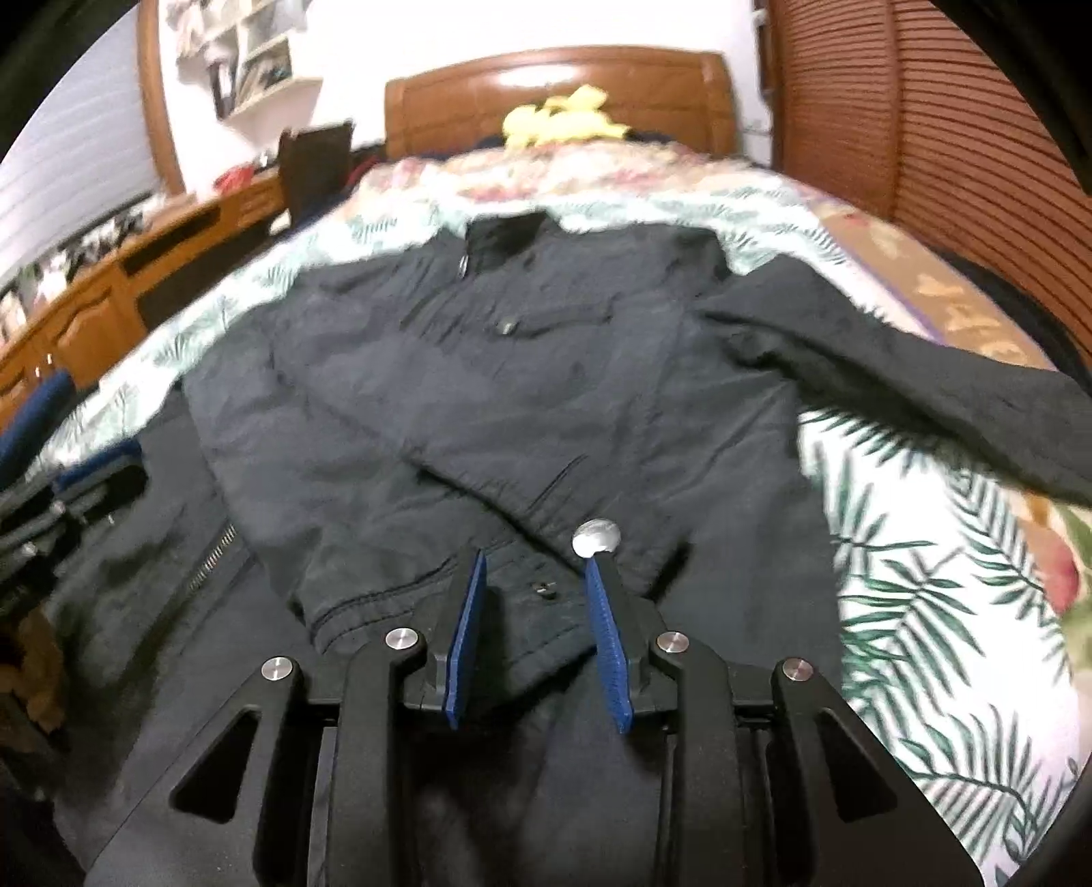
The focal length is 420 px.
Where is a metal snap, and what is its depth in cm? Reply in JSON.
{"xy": [597, 536], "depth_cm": 14.1}
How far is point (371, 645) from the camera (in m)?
0.074
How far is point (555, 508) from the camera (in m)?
0.152
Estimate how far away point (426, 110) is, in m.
1.296
